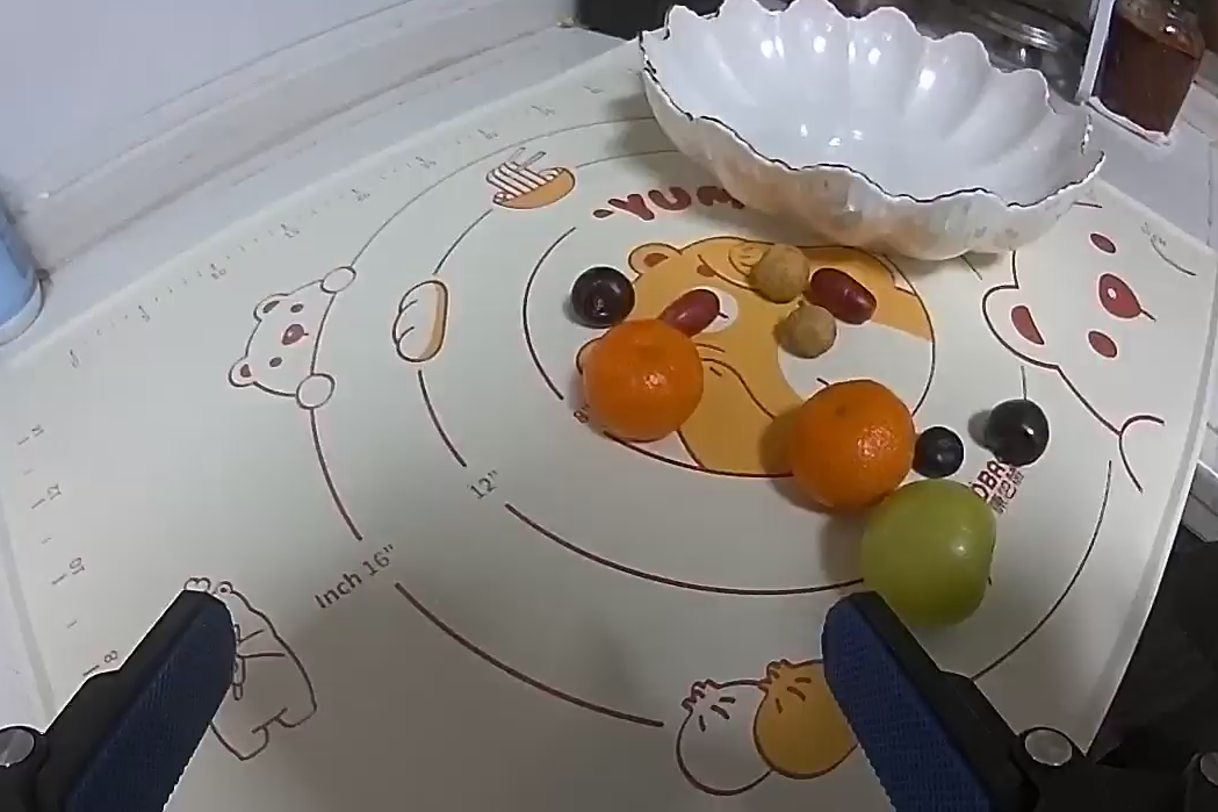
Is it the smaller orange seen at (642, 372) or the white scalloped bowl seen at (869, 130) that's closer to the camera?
The smaller orange
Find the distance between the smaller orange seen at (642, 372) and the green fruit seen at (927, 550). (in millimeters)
118 millimeters
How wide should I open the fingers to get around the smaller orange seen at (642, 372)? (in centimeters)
4.5 centimeters
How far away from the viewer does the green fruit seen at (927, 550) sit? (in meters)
0.187 meters
